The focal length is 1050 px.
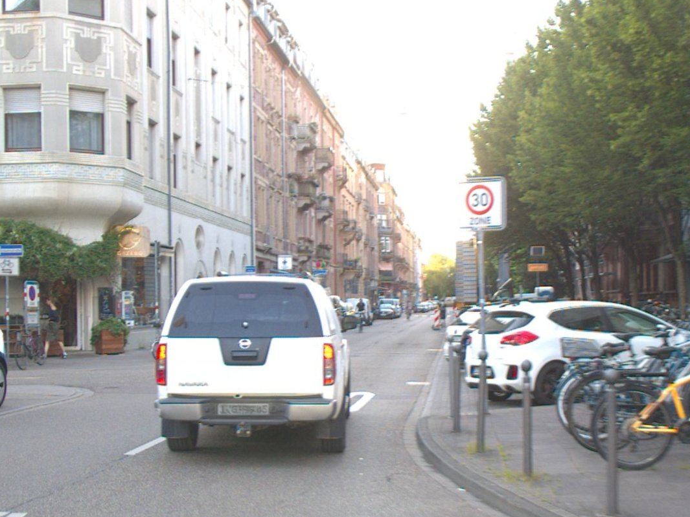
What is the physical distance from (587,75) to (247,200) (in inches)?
1190

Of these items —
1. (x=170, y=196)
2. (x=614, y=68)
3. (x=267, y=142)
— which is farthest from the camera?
(x=267, y=142)

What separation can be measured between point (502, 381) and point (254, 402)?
629 cm

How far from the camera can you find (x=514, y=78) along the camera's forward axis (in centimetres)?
4606

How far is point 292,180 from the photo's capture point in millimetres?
63945

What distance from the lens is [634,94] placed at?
2483 centimetres

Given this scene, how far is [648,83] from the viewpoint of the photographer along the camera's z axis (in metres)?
21.7

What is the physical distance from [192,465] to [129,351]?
74.5ft

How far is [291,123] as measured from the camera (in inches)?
2558

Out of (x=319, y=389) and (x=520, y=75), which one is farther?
(x=520, y=75)

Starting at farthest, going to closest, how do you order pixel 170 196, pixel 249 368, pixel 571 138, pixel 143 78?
pixel 170 196
pixel 143 78
pixel 571 138
pixel 249 368

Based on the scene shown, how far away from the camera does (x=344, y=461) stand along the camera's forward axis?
10277 mm

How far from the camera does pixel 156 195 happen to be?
3601 centimetres

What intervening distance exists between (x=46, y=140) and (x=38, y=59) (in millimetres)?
2136

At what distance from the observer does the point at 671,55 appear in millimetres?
20894

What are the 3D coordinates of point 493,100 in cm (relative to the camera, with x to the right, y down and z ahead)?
(679, -691, 4824)

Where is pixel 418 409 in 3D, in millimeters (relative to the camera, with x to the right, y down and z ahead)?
(1092, 2151, 15589)

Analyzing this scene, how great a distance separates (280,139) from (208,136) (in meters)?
18.6

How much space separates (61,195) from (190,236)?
11.7 metres

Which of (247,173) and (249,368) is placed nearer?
(249,368)

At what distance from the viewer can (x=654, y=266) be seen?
51740mm

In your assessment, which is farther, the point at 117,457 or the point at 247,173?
the point at 247,173

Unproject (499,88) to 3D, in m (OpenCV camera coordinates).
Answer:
(6.93, -7.25, 47.18)
